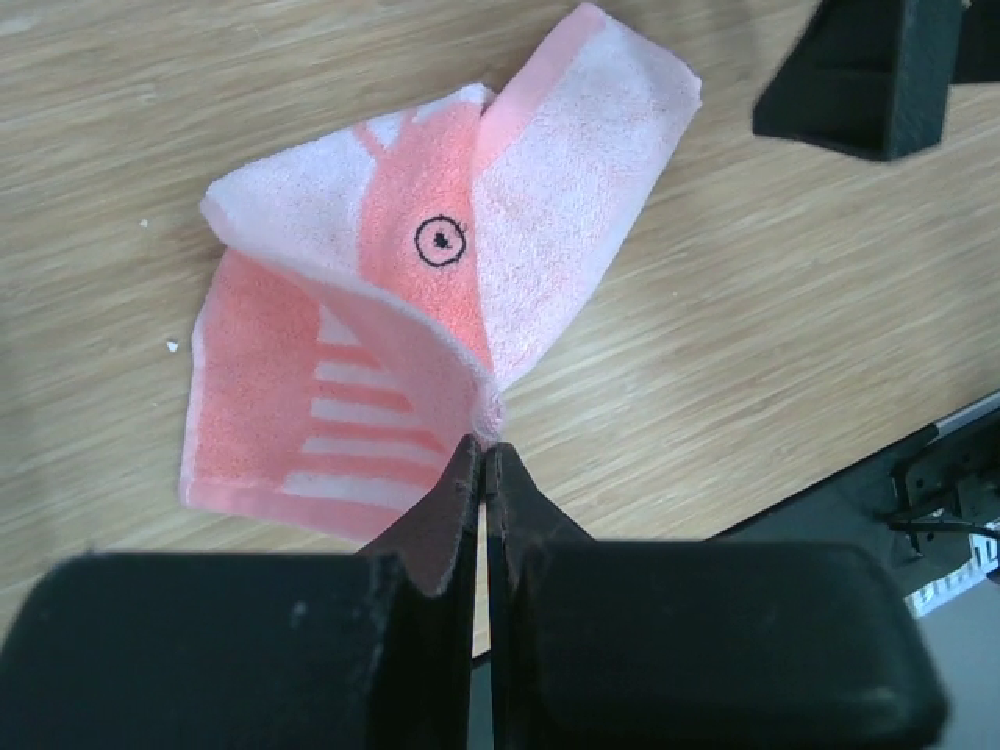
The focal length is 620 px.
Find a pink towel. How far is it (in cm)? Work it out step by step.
Position in the image: (414, 250)
Endpoints: (251, 164), (542, 353)
Apparent size = √((542 - 251)² + (353 - 164)²) = 347 px
True size ≈ 15.3 cm
Distance from the camera = focal length · true size / apparent size = 620 · 15.3 / 347 = 27.3 cm
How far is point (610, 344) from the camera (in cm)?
33.1
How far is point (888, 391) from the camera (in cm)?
38.9
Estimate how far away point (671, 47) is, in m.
0.32
